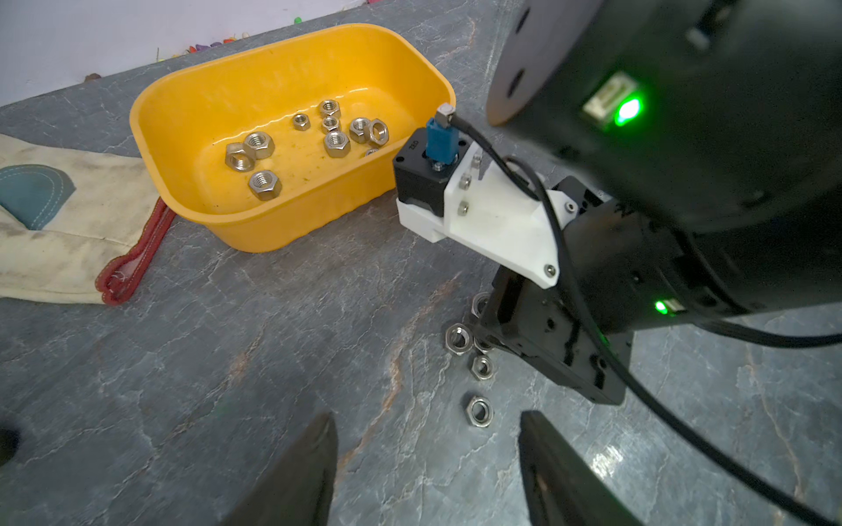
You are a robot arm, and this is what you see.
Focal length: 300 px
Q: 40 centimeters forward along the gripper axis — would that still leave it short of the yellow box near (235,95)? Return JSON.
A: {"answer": false}
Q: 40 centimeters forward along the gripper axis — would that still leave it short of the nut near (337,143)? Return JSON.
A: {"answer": false}
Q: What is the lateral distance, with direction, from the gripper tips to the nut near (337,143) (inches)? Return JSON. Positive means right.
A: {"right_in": -3.6}
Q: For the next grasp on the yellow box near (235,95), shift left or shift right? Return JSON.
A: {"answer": "left"}
